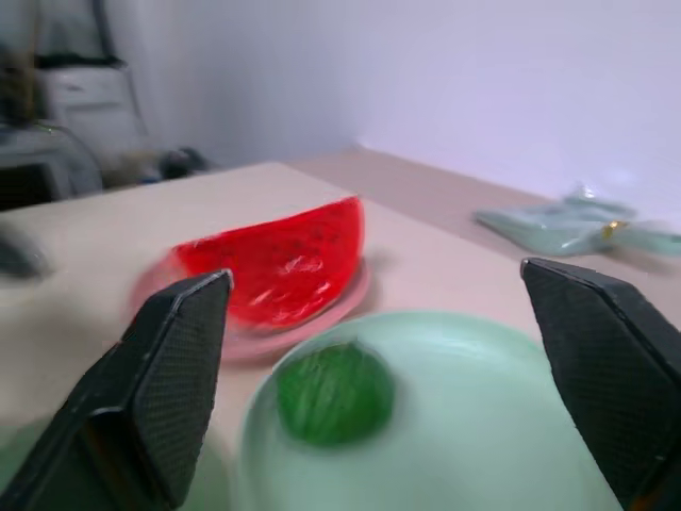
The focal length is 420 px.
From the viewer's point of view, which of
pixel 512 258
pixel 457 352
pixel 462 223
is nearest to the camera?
pixel 457 352

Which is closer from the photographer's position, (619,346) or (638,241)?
(619,346)

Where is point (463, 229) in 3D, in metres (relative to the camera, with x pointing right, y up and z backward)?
(0.142, 0.028, -0.467)

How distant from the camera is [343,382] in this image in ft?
0.702

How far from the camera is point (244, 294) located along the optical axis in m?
0.292

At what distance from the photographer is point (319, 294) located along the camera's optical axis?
0.325m

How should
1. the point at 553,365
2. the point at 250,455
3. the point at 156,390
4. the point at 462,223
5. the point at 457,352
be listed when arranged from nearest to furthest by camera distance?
the point at 156,390, the point at 553,365, the point at 250,455, the point at 457,352, the point at 462,223

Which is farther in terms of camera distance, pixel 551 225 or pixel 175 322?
pixel 551 225

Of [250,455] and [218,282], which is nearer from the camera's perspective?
[218,282]

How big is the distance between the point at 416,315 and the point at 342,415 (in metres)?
0.105

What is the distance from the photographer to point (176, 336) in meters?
0.069

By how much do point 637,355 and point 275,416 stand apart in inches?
7.71

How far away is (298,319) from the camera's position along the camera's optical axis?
0.312m

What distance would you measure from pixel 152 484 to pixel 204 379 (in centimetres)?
2.1

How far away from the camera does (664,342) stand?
0.062m

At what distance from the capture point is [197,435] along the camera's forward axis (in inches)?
2.95

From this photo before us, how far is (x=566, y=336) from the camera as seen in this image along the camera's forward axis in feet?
0.266

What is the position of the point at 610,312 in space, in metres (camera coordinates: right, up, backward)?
(0.046, -0.010, -0.069)

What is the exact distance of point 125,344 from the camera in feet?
0.213

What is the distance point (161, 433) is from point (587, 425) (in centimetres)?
7.3

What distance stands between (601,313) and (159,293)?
7.9 cm

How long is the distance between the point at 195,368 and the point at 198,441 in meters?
0.013

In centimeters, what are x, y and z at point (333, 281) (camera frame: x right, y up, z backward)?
(-0.2, -2.1, -33.3)
